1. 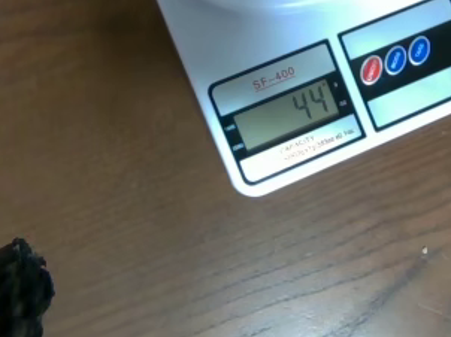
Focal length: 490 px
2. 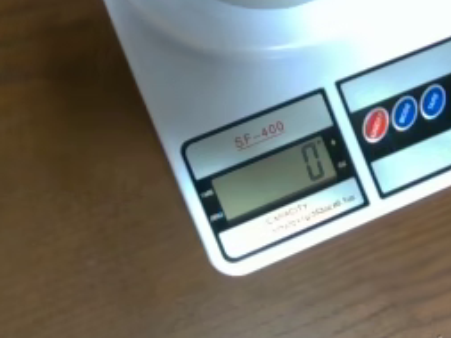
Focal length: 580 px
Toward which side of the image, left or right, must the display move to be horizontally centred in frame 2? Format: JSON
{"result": "left"}
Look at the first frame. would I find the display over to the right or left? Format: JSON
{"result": "right"}
